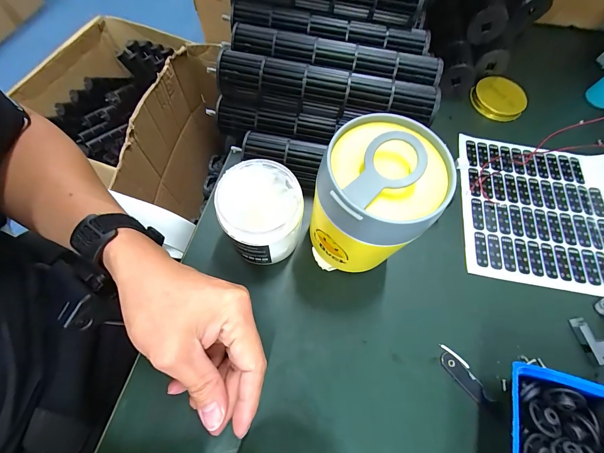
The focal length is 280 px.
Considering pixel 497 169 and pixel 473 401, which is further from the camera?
pixel 497 169

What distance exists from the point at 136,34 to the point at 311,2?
1.121 metres

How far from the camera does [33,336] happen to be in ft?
0.998

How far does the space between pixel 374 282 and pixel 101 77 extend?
140.5 centimetres

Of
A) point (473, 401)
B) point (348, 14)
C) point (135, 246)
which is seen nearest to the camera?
point (135, 246)

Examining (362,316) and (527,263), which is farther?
(527,263)

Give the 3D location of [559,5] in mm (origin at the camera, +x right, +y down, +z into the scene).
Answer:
(415, -356, 459)

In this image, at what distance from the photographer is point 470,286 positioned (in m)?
0.296

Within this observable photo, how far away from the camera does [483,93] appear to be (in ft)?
1.340

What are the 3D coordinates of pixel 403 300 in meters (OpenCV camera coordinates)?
(0.100, 0.073, 0.281)

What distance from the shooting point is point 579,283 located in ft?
1.000

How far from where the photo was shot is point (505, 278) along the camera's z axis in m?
0.302

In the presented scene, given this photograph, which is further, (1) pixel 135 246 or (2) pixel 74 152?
(2) pixel 74 152

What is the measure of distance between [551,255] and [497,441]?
201mm

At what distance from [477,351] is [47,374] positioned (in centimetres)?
44.9

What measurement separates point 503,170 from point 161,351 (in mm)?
416

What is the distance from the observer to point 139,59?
1.139m

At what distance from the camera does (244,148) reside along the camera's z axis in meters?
0.302

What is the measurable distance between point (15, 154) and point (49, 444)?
29.5cm

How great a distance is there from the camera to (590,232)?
32.8 centimetres

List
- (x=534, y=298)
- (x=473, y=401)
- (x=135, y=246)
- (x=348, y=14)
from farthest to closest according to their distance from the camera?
(x=348, y=14) → (x=534, y=298) → (x=473, y=401) → (x=135, y=246)

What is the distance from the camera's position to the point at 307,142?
0.309 metres

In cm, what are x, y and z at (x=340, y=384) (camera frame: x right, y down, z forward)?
(3.4, 14.0, 25.3)
